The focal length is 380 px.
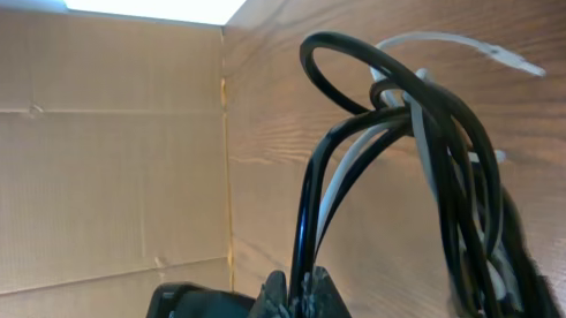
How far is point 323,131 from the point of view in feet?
1.79

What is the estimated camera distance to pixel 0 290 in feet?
2.62

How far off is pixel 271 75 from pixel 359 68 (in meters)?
0.28

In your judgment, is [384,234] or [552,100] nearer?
[552,100]

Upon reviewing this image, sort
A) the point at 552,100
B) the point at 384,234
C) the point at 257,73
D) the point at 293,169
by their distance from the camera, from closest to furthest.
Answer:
the point at 552,100 → the point at 384,234 → the point at 293,169 → the point at 257,73

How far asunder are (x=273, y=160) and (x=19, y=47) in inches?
23.35

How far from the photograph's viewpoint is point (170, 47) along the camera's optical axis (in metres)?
0.92

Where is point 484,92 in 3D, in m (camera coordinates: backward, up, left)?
(-0.309, 0.055, -0.169)

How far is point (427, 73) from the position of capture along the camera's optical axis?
1.186ft

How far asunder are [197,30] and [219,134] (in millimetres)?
264

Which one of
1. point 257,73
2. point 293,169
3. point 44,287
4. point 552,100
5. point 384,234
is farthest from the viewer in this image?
point 44,287

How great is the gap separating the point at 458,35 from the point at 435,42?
0.085 ft

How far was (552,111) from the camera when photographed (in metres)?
0.26

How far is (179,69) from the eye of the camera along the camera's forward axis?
931 millimetres

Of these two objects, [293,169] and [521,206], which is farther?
[293,169]

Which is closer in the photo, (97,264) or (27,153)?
(27,153)

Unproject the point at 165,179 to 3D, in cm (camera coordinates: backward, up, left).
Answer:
(-92.8, -5.0, 28.9)

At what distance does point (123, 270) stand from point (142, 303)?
10.0 cm

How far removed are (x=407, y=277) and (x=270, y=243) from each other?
1.290ft

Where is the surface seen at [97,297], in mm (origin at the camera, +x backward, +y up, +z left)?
(-877, -328, 437)

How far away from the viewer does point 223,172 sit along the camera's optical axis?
0.99m

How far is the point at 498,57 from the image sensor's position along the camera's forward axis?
296mm

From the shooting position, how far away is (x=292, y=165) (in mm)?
645
